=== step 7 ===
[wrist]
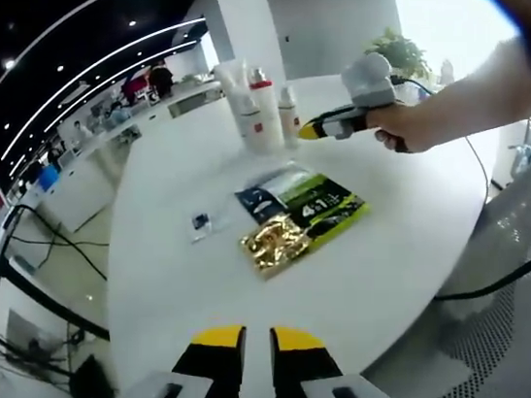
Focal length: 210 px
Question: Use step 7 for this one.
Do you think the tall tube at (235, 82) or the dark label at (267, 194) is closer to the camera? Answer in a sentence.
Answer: Weighing the tall tube at (235, 82) against the dark label at (267, 194) for camera distance, the nearer is the dark label.

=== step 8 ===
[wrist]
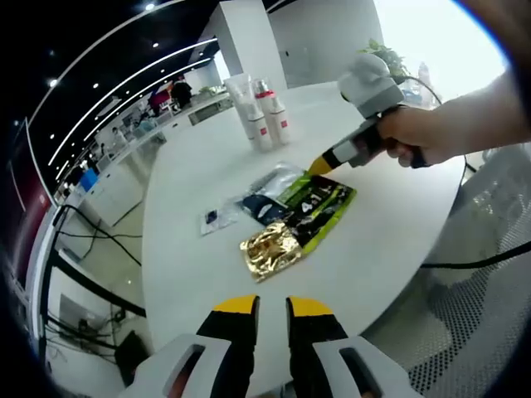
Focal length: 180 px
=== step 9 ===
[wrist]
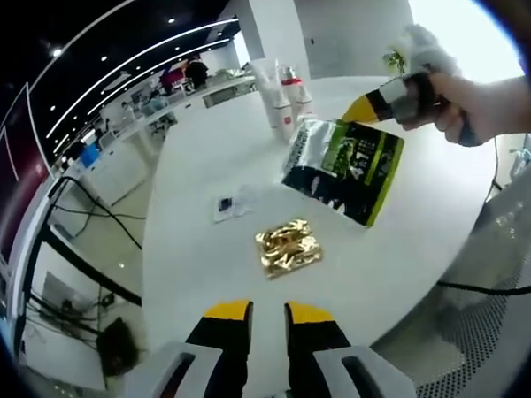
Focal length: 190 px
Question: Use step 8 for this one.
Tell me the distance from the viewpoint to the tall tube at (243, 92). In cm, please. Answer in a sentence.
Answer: The photo places the tall tube at (243, 92) at a depth of 28.9 cm.

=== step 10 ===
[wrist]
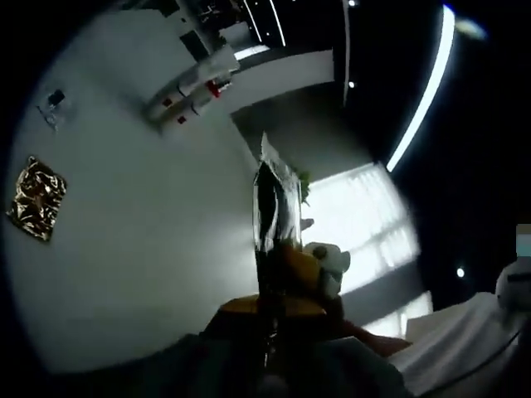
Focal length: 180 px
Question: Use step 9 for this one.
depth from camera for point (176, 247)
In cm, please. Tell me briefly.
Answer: Point (176, 247) has a depth from the camera of 23.9 cm.

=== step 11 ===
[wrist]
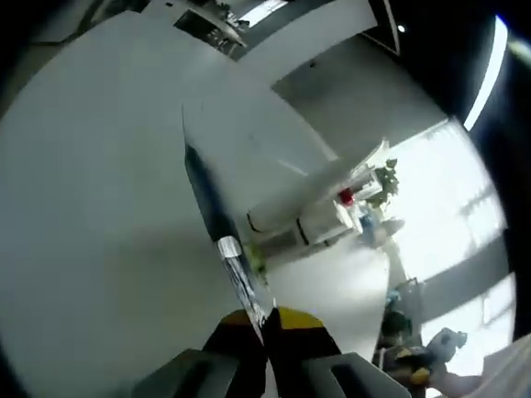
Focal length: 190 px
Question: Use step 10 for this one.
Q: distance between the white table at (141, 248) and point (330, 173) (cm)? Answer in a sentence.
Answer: The real-world distance between the white table at (141, 248) and point (330, 173) is approximately 265.0 cm.

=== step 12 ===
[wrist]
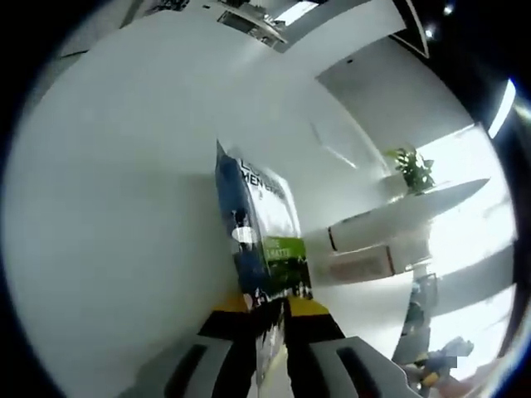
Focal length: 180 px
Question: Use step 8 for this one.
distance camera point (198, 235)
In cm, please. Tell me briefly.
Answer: The photo places point (198, 235) at a depth of 25.2 cm.

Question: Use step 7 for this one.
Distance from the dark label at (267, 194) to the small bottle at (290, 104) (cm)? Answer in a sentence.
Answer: The straight-line distance between the small bottle at (290, 104) and the dark label at (267, 194) is 16.9 cm.

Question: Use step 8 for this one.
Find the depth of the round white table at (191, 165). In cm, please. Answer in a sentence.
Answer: The camera sees the round white table at (191, 165) at a depth of 43.9 cm.

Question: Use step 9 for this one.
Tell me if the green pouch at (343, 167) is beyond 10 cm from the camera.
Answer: Yes.

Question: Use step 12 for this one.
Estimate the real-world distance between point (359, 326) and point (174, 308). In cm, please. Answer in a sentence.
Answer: Measured in 3D, the distance from point (359, 326) to point (174, 308) is 26.1 cm.

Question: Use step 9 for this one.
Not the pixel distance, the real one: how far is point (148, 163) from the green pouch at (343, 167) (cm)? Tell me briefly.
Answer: Straight-line distance, point (148, 163) to the green pouch at (343, 167): 297.5 cm.

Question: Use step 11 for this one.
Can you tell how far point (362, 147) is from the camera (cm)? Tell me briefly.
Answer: The range from the camera to point (362, 147) is 13.3 cm.

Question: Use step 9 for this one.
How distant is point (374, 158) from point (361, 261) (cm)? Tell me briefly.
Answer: The Euclidean distance from point (361, 261) to point (374, 158) measures 10.9 cm.

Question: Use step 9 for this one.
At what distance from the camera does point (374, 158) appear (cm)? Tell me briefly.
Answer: From the lens, point (374, 158) is about 17.3 cm away.

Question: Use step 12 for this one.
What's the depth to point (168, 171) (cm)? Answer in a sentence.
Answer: Seen from the camera, point (168, 171) lies at a depth of 10.8 cm.

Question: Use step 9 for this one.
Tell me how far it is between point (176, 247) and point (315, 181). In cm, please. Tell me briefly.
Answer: The straight-line distance between point (176, 247) and point (315, 181) is 20.8 cm.

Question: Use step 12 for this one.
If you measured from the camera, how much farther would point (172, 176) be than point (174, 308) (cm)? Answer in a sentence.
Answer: Point (172, 176) is more remote from the camera than point (174, 308) by 2.6 cm.

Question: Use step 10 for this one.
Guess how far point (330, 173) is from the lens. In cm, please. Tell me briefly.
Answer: The camera depth at point (330, 173) is 251.2 cm.

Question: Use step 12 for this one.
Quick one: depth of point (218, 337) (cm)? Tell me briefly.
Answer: Point (218, 337) appears at a camera distance of 6.1 cm.

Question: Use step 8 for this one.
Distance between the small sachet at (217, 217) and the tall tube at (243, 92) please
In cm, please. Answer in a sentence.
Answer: The estimated distance from the tall tube at (243, 92) to the small sachet at (217, 217) is 25.6 cm.

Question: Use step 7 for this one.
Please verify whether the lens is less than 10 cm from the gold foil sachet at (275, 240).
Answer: No.

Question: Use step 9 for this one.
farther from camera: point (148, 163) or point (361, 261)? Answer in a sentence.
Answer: Seen from the camera, of point (148, 163) and point (361, 261) the further one is point (148, 163).

